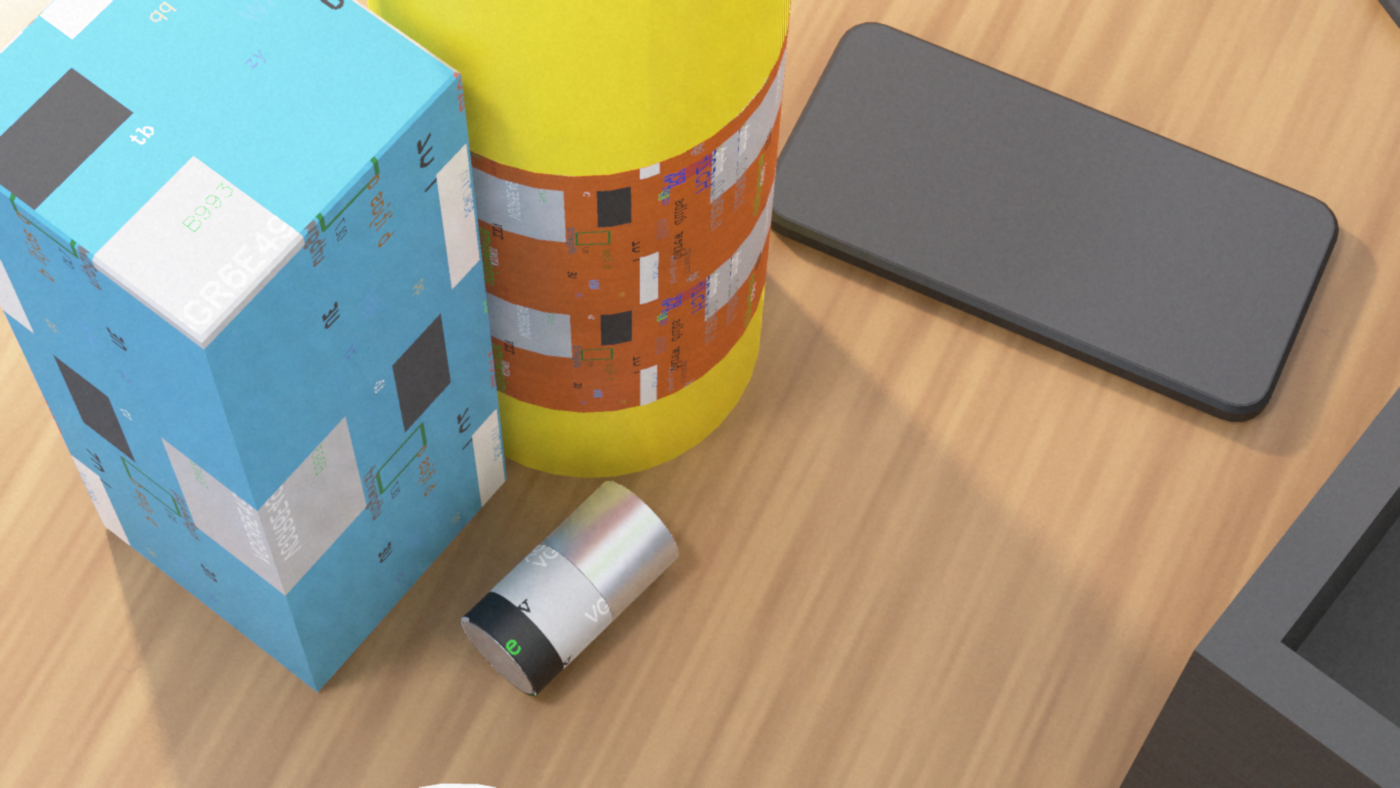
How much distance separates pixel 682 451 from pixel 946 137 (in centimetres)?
11.3

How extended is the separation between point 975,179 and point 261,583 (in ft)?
0.741

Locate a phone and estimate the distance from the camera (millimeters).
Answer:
(1053, 220), 720 millimeters

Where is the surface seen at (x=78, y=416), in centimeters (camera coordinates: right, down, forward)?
(-13.8, 0.5, 60.9)

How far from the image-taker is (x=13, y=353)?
0.707 meters

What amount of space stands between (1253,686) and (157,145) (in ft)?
0.784

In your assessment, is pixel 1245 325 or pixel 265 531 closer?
pixel 265 531

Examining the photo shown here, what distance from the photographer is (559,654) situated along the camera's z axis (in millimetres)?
656

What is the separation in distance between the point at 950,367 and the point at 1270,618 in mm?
172

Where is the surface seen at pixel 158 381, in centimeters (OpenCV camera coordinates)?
(-10.6, -0.2, 53.6)

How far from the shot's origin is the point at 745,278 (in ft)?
2.101

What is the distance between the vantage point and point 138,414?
0.569 m

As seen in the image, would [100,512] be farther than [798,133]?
No

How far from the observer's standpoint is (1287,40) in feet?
2.476

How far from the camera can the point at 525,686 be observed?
2.167 feet

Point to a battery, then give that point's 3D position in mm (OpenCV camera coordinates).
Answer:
[570,587], at (-31, 46, 656)

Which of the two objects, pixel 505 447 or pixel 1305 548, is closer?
pixel 1305 548

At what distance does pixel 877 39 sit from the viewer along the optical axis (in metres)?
0.742

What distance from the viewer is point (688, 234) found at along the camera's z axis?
59.1 centimetres
